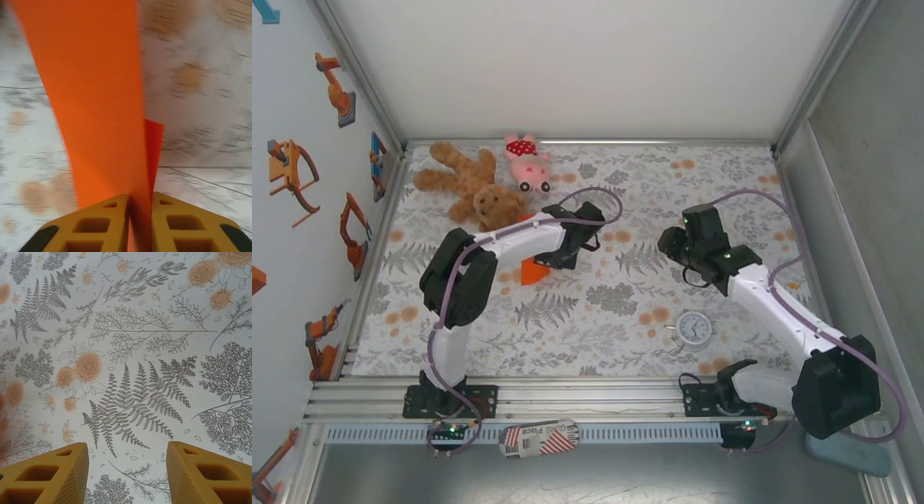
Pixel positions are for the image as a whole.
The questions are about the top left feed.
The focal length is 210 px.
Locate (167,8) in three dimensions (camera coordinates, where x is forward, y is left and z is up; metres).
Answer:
(0.113, -0.023, 0.065)

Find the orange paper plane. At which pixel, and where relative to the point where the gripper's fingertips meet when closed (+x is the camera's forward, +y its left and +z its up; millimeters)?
[99, 105], offset (35, 22, 48)

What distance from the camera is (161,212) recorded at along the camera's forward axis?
71 mm

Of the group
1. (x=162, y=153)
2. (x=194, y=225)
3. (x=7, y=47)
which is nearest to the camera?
(x=194, y=225)

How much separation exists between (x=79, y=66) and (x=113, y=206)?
89 millimetres

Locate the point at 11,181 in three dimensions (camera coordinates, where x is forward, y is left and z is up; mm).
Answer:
(188, 103, -50)

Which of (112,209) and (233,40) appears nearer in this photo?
(112,209)

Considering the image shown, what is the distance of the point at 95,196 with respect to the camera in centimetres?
14.8

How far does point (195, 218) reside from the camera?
69 millimetres

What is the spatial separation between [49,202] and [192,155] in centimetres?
12.4

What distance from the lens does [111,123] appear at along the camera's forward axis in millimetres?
125

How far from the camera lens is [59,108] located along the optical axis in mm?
151

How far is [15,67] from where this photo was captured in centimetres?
16.5

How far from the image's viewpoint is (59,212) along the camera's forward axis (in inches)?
6.68

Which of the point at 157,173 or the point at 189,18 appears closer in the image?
the point at 189,18

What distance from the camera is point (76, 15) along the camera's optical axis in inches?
4.94

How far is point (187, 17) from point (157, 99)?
47mm

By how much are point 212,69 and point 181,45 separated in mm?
22
